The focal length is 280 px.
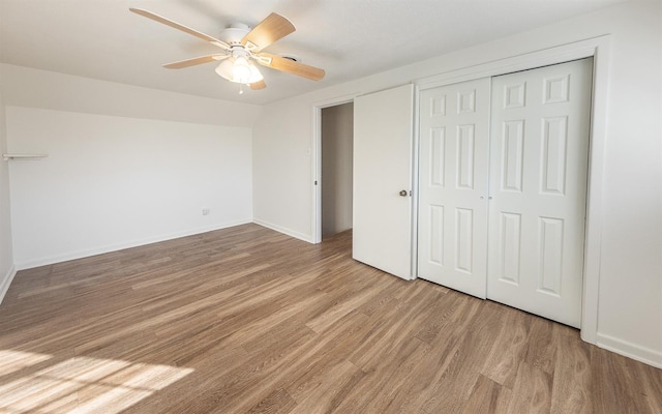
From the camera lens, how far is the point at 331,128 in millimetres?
4961

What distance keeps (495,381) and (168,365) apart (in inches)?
77.9

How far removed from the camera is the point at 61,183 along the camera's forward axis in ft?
11.8

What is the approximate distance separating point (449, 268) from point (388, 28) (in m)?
2.18

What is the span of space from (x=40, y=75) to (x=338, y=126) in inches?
150

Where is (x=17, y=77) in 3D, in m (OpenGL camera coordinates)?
(-3.24, 1.34, -2.93)

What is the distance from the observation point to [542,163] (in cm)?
218

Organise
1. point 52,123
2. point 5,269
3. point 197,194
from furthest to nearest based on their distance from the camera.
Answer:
point 197,194 > point 52,123 > point 5,269

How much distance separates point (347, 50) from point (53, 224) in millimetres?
4112

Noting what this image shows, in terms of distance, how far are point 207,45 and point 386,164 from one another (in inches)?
78.7

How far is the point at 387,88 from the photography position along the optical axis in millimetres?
3080

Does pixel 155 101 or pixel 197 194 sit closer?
pixel 155 101

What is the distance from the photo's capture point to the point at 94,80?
3295 millimetres

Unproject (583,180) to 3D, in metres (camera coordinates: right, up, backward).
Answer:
(1.80, 0.19, -2.02)

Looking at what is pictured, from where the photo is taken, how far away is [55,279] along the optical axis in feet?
10.0

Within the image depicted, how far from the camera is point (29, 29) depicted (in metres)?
2.09

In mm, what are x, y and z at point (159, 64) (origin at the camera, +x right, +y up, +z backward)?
(-1713, 1423, -2840)

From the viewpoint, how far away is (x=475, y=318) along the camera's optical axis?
7.52 feet

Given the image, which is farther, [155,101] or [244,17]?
[155,101]

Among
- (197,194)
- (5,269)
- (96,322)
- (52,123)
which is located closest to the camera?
(96,322)

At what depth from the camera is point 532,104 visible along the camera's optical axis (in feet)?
7.20

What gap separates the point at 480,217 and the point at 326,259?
74.3 inches

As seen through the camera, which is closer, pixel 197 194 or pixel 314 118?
pixel 314 118
